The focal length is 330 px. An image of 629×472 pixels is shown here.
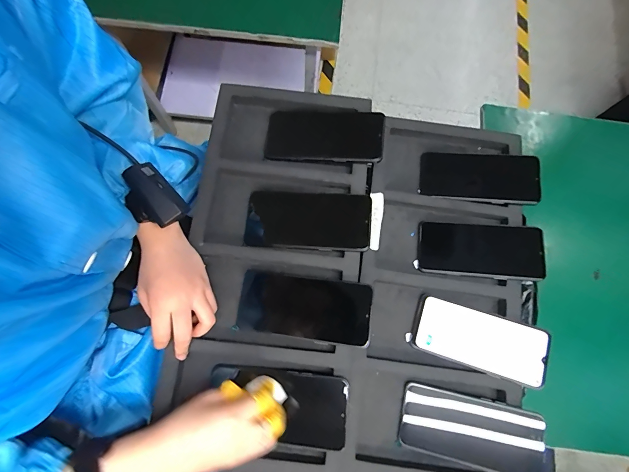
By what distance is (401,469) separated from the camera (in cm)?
40.2

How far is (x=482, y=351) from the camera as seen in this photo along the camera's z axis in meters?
0.435

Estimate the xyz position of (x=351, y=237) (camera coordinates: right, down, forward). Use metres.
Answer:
(0.048, 0.002, 0.434)

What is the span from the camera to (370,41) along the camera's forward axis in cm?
127.5

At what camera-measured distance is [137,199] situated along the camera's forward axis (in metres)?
0.351

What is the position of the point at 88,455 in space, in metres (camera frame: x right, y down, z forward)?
(-0.199, 0.193, 0.293)

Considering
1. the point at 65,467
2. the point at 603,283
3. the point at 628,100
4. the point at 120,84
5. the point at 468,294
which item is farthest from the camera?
the point at 628,100

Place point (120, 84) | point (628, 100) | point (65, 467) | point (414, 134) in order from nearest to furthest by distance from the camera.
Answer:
point (65, 467)
point (120, 84)
point (414, 134)
point (628, 100)

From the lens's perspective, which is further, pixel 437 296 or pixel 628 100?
pixel 628 100

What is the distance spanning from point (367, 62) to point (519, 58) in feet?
1.942

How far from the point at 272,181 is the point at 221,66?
0.853 m

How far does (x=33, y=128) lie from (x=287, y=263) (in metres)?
0.281

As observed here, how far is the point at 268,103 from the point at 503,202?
37.0 cm

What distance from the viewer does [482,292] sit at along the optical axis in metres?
0.461

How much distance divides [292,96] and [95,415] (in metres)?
0.487

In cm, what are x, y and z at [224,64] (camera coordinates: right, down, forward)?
(-30.3, -57.6, 111.9)

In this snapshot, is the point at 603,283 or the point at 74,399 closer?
the point at 74,399

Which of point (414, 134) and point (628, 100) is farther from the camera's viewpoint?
point (628, 100)

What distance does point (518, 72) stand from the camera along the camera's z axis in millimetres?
1253

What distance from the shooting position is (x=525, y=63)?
1275mm

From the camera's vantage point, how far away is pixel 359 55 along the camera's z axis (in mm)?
1266

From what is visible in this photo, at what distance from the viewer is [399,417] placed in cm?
42.7

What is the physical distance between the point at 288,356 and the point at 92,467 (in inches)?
8.04
